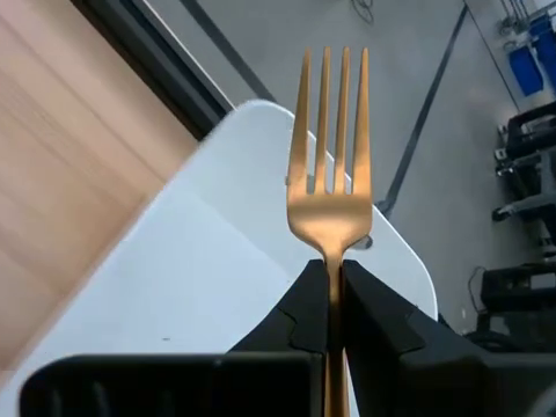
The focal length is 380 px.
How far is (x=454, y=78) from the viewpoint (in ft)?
9.844

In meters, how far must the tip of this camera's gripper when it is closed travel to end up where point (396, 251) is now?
0.081

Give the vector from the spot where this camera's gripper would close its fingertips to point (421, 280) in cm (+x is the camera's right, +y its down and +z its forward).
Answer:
(5.3, 1.6, 7.2)

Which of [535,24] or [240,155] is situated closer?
[240,155]

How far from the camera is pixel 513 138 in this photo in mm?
3218

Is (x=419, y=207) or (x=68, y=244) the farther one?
(x=419, y=207)

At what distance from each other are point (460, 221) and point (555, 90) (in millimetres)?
3202

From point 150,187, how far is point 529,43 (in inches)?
208.78

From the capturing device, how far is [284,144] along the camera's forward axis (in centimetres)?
15.6

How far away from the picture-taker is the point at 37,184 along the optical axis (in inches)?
6.29

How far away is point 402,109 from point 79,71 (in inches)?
90.62

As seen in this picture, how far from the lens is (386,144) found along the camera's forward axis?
202.1cm

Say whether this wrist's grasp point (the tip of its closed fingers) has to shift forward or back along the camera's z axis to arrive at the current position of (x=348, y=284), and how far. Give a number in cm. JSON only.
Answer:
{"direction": "back", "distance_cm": 1.8}

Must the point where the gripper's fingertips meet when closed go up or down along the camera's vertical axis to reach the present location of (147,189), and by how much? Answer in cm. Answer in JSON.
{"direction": "up", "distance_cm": 2.9}

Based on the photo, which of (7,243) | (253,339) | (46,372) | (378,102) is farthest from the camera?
(378,102)

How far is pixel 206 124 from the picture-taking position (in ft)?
0.692

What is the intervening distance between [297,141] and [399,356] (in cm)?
7.2

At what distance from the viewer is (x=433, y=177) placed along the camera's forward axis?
2.303 m

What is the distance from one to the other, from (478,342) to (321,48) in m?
1.841

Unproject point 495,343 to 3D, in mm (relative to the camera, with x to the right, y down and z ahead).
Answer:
(1243, 772, 2056)

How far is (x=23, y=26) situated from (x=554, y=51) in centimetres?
551.5

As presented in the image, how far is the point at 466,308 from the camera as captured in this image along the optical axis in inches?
84.86

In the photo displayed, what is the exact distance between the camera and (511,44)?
430.3 cm

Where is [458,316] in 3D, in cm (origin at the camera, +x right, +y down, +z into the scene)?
(102.3, 61.4, 205.9)

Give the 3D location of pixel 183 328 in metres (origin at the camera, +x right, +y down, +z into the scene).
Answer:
(-0.045, 0.058, 0.184)

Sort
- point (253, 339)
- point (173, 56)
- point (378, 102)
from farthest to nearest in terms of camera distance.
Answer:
1. point (378, 102)
2. point (173, 56)
3. point (253, 339)

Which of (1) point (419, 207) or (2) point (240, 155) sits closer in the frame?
(2) point (240, 155)
